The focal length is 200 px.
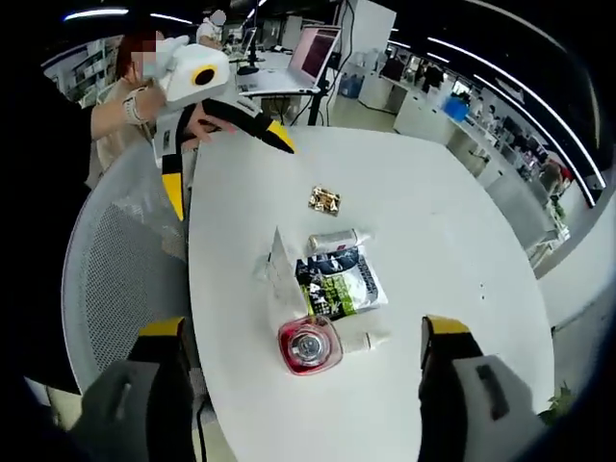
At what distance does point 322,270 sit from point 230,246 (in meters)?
0.159

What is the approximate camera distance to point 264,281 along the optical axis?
300 mm

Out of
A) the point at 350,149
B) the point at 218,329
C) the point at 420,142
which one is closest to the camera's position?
the point at 218,329

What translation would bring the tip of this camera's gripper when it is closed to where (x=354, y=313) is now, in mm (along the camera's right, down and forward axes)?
(64, 72, 161)

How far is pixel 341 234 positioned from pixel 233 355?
0.257m

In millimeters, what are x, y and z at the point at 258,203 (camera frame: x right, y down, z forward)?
(-93, -54, 392)

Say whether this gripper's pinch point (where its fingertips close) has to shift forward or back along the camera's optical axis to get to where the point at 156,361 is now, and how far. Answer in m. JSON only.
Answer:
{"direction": "back", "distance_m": 0.075}

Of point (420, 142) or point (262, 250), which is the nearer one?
point (262, 250)

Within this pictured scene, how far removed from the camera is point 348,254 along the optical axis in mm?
352

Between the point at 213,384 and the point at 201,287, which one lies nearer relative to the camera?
the point at 213,384

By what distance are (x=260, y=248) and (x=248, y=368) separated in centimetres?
19.1

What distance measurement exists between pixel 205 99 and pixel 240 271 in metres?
0.252

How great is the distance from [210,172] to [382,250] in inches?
16.34

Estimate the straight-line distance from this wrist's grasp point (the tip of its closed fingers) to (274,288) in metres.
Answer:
0.045

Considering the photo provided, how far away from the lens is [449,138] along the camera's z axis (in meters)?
1.988

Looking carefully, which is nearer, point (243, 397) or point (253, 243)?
point (243, 397)

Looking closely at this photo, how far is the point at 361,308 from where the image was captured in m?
0.295

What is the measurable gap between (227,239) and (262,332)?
0.167 metres

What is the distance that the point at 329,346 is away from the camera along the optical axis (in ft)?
0.375

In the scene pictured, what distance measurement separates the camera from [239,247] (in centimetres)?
32.7

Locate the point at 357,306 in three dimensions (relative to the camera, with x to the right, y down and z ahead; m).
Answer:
(0.082, 0.119, 0.295)

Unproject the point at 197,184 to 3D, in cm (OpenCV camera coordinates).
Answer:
(-23.9, -10.3, 39.7)

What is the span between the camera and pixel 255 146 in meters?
0.511

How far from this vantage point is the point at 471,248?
426 mm

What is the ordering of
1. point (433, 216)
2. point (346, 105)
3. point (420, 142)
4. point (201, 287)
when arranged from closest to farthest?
point (201, 287) < point (433, 216) < point (420, 142) < point (346, 105)

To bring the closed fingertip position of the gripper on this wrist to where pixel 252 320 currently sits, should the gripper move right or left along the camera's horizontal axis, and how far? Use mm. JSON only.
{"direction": "left", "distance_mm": 86}

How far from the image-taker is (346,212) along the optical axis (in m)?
0.416
